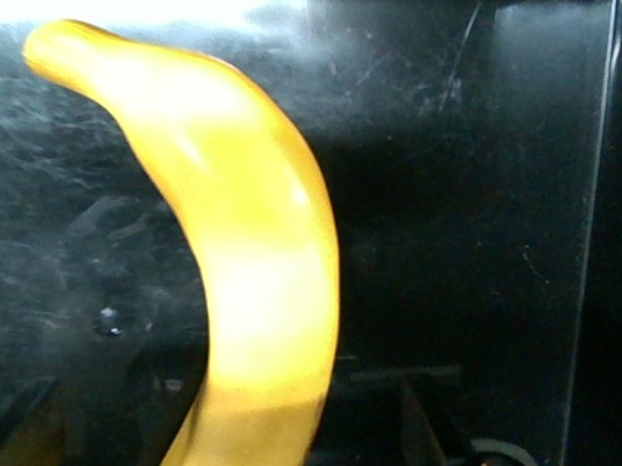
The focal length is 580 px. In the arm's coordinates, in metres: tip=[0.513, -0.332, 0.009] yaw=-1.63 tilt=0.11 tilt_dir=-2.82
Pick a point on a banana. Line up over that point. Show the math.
Banana: at (235, 171)
Where the gripper would land: (235, 388)
Gap right in the picture: about 0.002 m
Gap up in the picture: about 0.066 m
Picture right, in the arm's axes = (cos(yaw), sin(yaw)) = (cos(-1.63), sin(-1.63)) = (-0.059, -0.998)
Picture up, in the arm's axes = (-sin(yaw), cos(yaw)) = (0.998, -0.059)
Move = gap right * picture right + gap up * picture up = 0.002 * (-0.059, -0.998) + 0.066 * (0.998, -0.059) = (0.066, -0.006) m
Goal = tip + move = (0.513, -0.332) + (0.066, -0.006) = (0.579, -0.338) m
Length of the move = sqrt(0.066^2 + (-0.006)^2) = 0.066 m
Already lined up (within 0.02 m)? 0.066 >= 0.02, so no
